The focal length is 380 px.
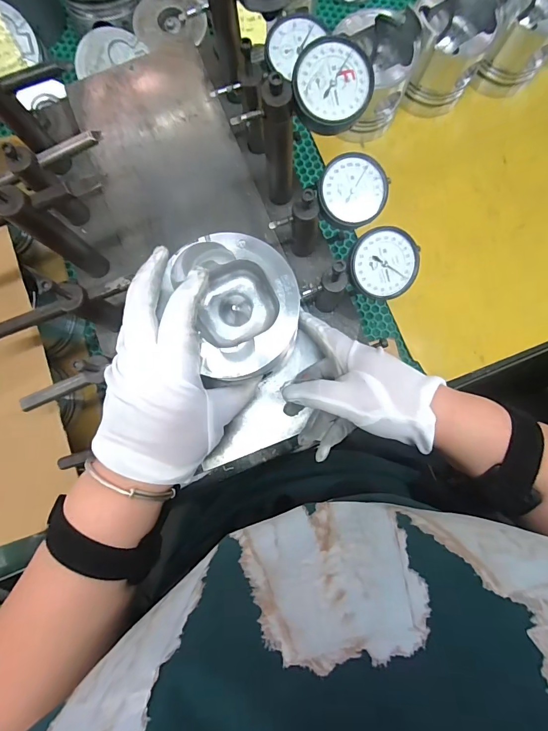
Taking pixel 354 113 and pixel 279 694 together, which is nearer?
pixel 279 694

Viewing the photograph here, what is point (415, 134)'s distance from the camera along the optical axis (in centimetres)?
53.6

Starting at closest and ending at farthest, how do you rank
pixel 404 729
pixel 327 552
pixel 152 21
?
pixel 404 729 → pixel 327 552 → pixel 152 21

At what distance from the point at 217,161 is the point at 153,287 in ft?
0.69

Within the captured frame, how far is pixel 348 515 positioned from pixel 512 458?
0.433 feet

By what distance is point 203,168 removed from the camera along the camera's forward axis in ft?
1.26

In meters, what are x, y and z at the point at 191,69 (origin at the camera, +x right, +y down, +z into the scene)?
(-0.086, -0.309, 0.392)

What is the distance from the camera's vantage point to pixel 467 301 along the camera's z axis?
0.49 metres

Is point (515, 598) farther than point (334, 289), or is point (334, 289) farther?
point (334, 289)

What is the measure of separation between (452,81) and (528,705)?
0.62 m

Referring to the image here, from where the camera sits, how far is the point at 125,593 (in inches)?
9.83

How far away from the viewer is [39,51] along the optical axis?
461 millimetres

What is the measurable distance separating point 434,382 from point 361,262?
106 millimetres

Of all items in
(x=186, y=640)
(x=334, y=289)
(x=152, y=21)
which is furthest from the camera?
(x=152, y=21)

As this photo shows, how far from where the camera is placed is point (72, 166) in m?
0.40

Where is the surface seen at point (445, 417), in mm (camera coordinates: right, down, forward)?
(120, 36, 261)

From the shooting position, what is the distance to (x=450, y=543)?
0.509 ft

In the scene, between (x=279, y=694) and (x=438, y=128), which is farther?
(x=438, y=128)

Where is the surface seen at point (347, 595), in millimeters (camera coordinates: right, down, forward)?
(28, 87, 142)

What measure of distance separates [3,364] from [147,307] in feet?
0.71

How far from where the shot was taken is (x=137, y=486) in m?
0.24

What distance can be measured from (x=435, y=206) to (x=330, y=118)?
0.31 meters

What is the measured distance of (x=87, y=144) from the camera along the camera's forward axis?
1.024ft
